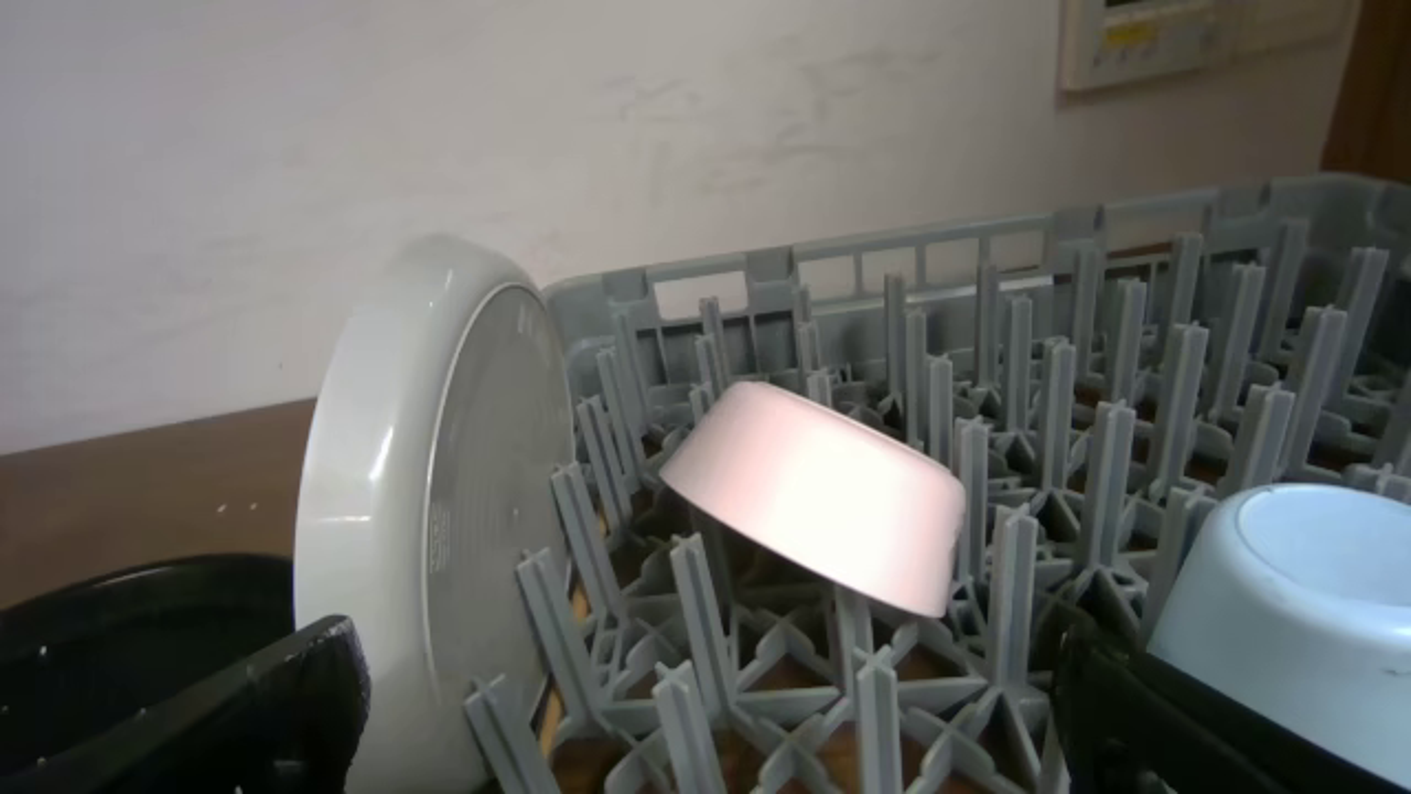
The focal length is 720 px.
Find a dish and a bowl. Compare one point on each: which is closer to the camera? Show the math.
Dish: at (431, 508), depth: about 20.1 cm
Bowl: at (816, 497), depth: about 23.6 cm
Depths: 20.1 < 23.6
Answer: dish
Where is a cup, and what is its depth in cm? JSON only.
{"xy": [1304, 585], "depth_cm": 16.2}
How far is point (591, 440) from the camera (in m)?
0.360
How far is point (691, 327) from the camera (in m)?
0.486
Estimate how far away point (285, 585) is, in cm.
37.8
